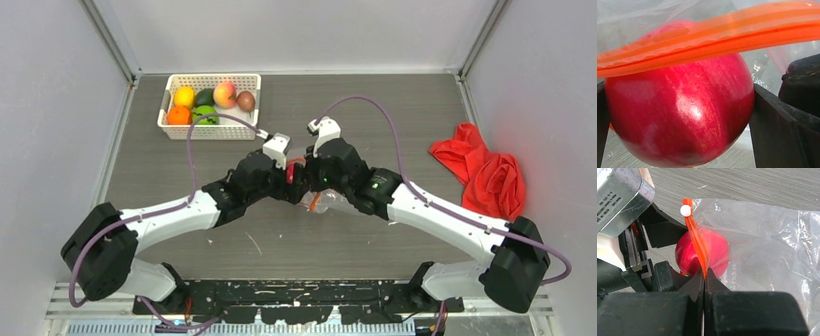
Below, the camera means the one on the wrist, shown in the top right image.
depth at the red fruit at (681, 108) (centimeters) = 9.6
